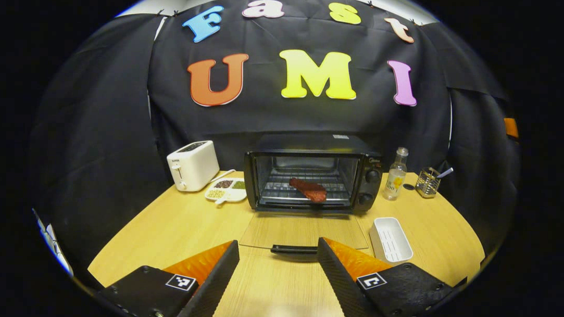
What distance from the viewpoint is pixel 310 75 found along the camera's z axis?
0.693 m

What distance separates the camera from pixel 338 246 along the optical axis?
0.115 metres

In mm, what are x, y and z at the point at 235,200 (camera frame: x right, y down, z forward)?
(-152, 151, 506)

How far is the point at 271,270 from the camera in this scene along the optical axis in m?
0.264

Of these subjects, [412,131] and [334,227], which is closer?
[334,227]

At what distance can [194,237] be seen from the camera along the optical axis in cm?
34.5

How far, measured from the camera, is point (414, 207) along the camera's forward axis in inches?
16.16

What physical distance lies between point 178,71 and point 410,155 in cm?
136.9

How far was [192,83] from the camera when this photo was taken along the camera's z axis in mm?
684

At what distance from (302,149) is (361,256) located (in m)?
0.325

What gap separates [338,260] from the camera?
0.304 ft

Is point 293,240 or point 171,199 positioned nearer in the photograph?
point 293,240

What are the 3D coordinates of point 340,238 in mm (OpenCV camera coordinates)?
(145, 219, 347)

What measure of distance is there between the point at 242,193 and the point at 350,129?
1.916 feet

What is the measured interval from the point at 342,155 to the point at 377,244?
0.820ft

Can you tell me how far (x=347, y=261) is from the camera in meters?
0.090

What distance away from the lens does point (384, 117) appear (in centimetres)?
69.6

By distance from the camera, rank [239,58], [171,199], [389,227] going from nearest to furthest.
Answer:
[389,227] < [171,199] < [239,58]

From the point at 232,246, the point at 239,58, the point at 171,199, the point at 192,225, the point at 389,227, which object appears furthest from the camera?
the point at 239,58

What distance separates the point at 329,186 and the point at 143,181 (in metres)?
0.902

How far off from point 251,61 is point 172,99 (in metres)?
0.459

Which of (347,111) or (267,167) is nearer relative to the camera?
(267,167)

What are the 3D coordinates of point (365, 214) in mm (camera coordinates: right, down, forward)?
(249, 183, 420)
